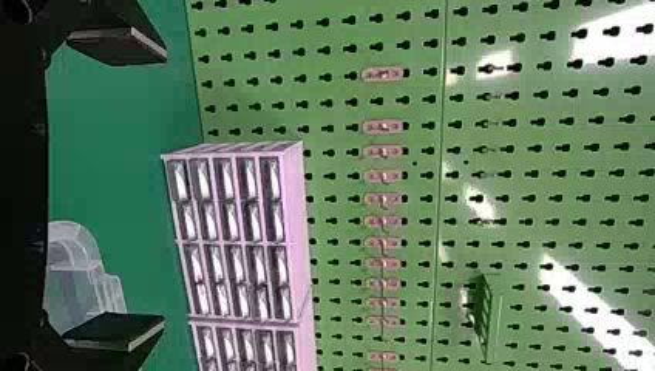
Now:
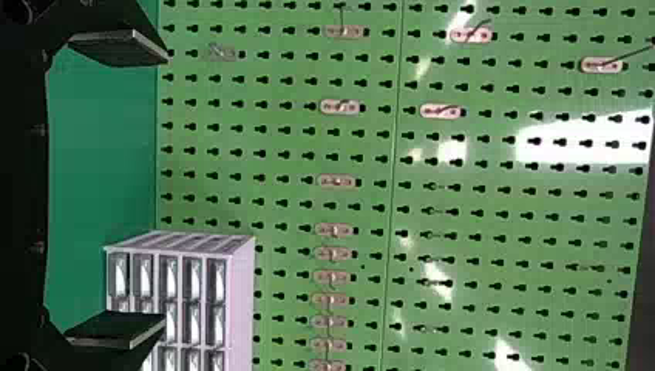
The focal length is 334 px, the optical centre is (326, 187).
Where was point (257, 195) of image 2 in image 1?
[300, 98]
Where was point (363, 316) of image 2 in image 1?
[417, 213]
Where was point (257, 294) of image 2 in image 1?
[309, 199]
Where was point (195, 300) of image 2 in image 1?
[253, 199]
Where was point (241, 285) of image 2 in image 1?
[295, 185]
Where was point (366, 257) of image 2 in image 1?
[418, 152]
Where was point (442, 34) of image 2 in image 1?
out of view
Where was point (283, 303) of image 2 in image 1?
[336, 206]
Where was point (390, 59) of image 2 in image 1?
out of view
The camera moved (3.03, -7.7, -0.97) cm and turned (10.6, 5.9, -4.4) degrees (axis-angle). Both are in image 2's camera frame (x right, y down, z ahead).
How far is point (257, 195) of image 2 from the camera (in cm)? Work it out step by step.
In image 1: (300, 98)
Lens distortion: small
Corrected for the turn = (300, 98) rotated by (-10.6, -5.9, 4.4) degrees = (271, 158)
Disparity in y = 158 - 195 = -37 px
Pixels from centre = 158 - 187 = -29 px
Depth = (focal length * move down - pixels from centre * move ahead) / disparity = (334 * (-7.7) - (-29) * (-0.97)) / (-37) = (-2571.8 - 28.13) / (-37) = -2599.93 / (-37) = 70.3 cm
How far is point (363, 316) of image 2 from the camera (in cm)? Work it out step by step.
In image 1: (417, 213)
Lens distortion: small
Corrected for the turn = (417, 213) rotated by (-10.6, -5.9, 4.4) degrees = (379, 281)
Disparity in y = 281 - 316 = -35 px
Pixels from centre = 281 - 187 = 94 px
Depth = (focal length * move down - pixels from centre * move ahead) / disparity = (334 * (-7.7) - 94 * (-0.97)) / (-35) = (-2571.8 - (-91.18)) / (-35) = -2480.62 / (-35) = 70.9 cm
